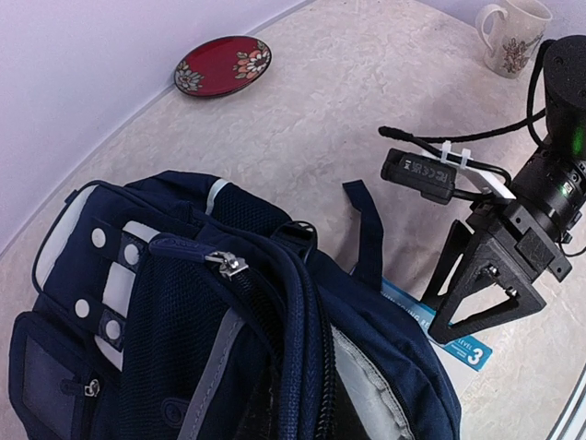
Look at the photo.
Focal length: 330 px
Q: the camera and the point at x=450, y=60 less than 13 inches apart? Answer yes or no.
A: no
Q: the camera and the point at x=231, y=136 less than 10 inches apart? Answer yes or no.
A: no
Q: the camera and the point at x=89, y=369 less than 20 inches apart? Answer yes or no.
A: yes
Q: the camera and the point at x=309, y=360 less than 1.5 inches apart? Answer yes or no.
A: no
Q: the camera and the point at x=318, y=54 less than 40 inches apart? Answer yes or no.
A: yes
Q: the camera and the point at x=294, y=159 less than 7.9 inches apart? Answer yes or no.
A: no
